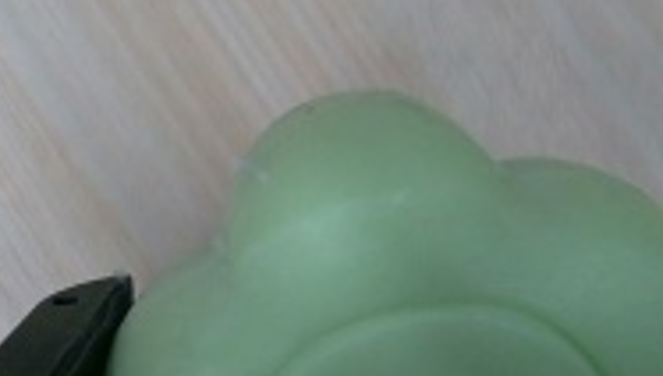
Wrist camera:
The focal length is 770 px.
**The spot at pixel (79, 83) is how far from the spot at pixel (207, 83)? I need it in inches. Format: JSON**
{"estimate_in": 0.9}

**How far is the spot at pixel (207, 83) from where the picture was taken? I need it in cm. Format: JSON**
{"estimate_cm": 13.4}

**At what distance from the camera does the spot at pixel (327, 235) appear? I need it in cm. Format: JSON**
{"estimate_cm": 6.6}

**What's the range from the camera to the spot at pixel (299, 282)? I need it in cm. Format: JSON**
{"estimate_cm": 6.6}

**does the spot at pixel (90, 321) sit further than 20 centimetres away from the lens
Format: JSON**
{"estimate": false}

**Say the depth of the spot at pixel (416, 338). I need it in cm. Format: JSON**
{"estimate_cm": 6.6}

